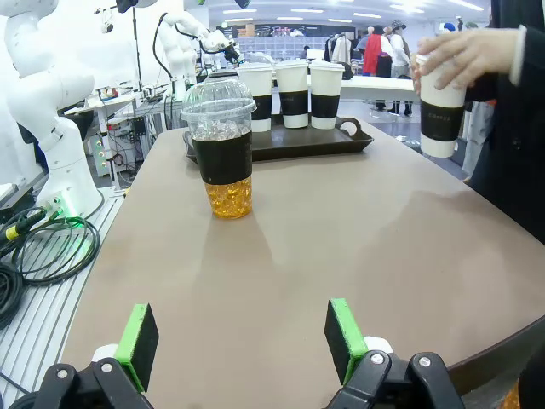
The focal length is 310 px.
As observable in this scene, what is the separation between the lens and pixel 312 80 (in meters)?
0.703

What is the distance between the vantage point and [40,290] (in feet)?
1.548

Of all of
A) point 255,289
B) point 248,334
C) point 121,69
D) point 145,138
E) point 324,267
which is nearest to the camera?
point 248,334

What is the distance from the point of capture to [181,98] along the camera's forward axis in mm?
2161

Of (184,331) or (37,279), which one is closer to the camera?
(184,331)

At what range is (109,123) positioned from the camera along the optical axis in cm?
235.0

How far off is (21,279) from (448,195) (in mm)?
812

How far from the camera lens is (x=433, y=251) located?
1.080ft

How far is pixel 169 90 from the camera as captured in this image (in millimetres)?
2258

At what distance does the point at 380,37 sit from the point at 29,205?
5.867 m

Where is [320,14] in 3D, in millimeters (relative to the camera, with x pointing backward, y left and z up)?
(-5236, -950, 3972)

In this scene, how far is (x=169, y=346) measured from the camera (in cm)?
23.4

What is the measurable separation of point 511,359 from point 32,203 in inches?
44.41

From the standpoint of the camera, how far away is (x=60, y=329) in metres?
0.396

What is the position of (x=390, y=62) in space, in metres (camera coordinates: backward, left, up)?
(-4.764, -2.084, 2.666)

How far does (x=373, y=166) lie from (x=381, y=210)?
0.164m

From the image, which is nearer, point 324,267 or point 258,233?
point 324,267

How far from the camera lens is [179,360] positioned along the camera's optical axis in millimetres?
222

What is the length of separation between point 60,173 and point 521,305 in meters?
0.899

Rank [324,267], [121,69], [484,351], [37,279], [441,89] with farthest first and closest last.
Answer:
[121,69]
[37,279]
[441,89]
[324,267]
[484,351]

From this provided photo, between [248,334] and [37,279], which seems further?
[37,279]

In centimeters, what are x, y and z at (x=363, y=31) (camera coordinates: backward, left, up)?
(-540.2, -185.1, 371.4)

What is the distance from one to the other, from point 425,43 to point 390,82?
204.5 cm
